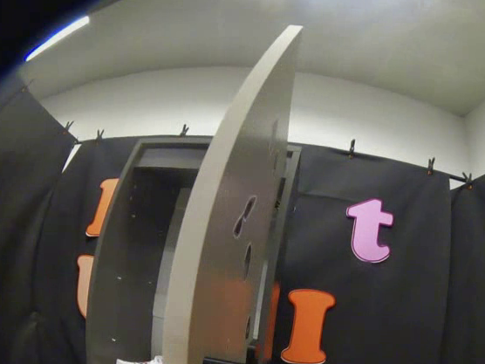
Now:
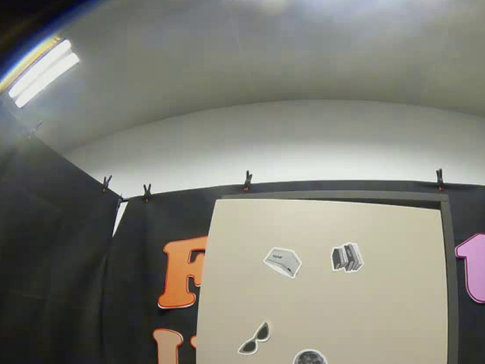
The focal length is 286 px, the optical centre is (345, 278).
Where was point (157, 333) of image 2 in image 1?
[80, 259]
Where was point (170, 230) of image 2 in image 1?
[109, 170]
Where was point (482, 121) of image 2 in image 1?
[429, 108]
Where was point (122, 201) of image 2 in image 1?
[77, 143]
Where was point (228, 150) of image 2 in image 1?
[175, 105]
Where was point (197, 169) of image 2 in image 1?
[144, 120]
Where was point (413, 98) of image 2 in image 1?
[367, 77]
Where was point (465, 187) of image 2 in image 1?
[376, 158]
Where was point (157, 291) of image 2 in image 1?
[87, 222]
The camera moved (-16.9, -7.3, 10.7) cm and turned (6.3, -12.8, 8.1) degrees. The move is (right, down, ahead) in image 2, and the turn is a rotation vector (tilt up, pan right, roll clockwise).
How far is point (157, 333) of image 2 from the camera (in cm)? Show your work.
Same point in image 1: (80, 259)
Lens distortion: too large to triangulate
Estimated depth ≈ 84.7 cm
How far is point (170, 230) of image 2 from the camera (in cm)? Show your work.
Same point in image 1: (109, 170)
Lens distortion: too large to triangulate
Estimated depth ≈ 94.3 cm
